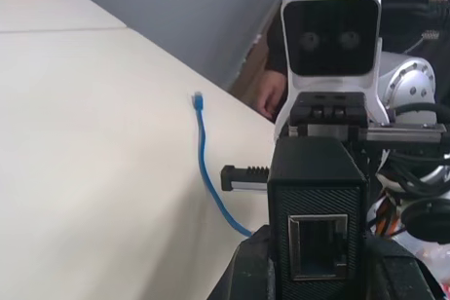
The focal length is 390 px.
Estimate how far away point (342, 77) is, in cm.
18.5
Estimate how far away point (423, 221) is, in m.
0.35
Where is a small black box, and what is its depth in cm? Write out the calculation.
Location: (316, 185)
Edge pixels: (276, 272), (361, 272)
Span in pixels = 361 - 276 = 85 px
Actual span ≈ 1.8 cm
Distance from the camera = focal length · actual span / span in pixels = 390 · 1.8 / 85 = 8.3 cm
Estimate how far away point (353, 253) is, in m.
0.08
